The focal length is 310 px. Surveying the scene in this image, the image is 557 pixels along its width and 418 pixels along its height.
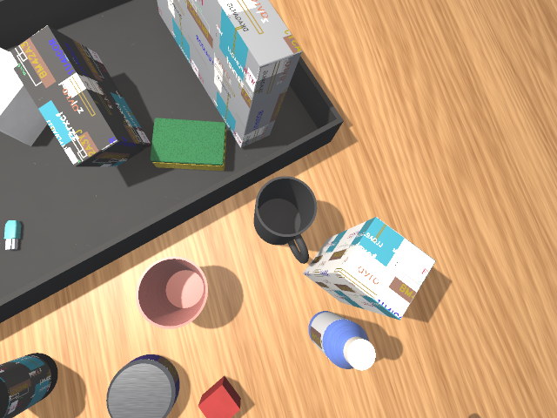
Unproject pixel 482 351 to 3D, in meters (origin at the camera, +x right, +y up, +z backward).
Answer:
(0.316, -0.220, -0.484)

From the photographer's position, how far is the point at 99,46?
524 mm

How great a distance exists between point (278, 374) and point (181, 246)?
235mm

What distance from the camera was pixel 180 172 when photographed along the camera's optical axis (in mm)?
493

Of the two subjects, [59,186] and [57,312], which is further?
[59,186]

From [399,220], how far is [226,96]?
0.334 m

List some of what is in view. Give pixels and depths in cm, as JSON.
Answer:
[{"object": "mug", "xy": [285, 213], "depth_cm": 49.4}, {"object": "block", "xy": [220, 401], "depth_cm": 40.1}, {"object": "box", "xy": [77, 99], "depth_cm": 38.2}, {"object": "bottle", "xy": [341, 340], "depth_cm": 34.4}]

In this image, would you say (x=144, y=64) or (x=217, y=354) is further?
(x=144, y=64)

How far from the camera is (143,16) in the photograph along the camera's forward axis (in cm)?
54.3

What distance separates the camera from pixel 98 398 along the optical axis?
1.385 feet

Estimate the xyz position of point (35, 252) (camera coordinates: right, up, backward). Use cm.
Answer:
(-34.9, -6.3, -44.9)

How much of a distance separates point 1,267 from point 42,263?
54 mm

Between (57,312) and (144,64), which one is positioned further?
(144,64)

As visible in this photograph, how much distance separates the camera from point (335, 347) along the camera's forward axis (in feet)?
1.142

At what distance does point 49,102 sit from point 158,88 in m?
0.172

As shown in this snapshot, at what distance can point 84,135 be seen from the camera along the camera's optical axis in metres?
0.388

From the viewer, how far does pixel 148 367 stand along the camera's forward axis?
40.4 centimetres

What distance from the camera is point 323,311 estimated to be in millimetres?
471
